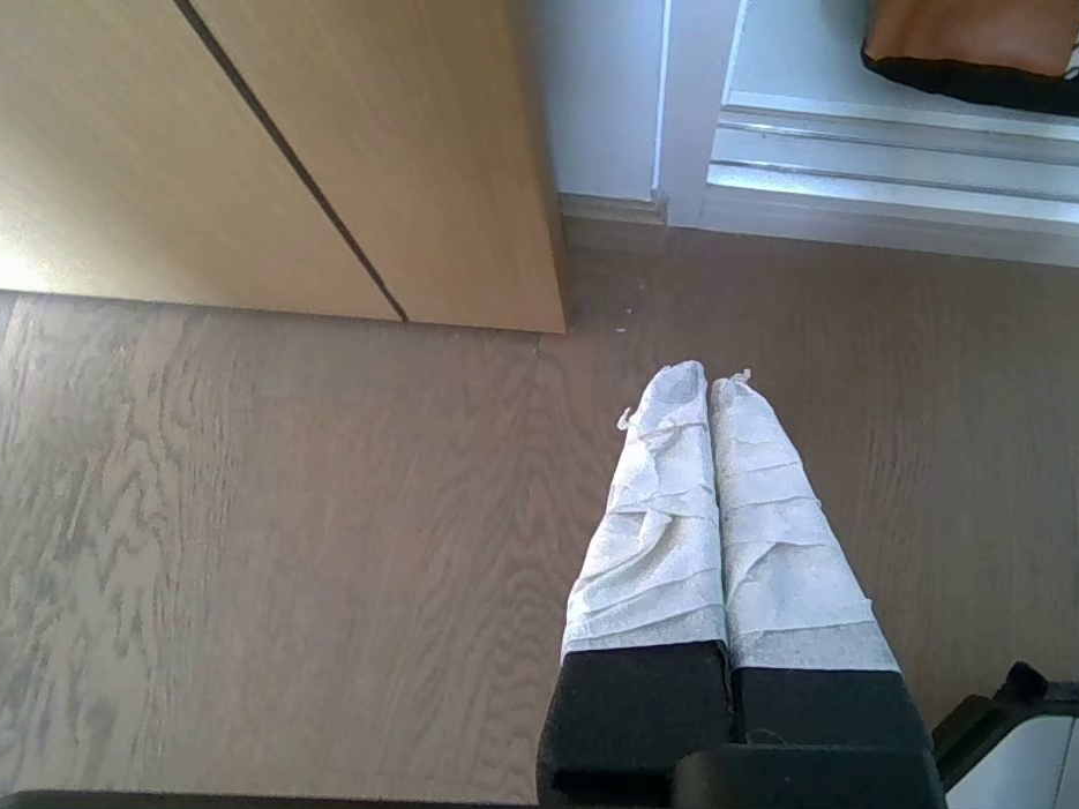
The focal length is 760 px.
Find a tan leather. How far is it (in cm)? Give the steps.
Location: (953, 36)
Edges: (867, 38), (1077, 38)
Apparent span = 1077 - 867 = 210 px
True span ≈ 18.4 cm
Depth = focal length × true span / apparent span = 760 × 18.4 / 210 = 66.6 cm
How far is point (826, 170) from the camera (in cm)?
73.9
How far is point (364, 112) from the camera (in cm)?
43.2
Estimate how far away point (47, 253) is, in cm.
64.4
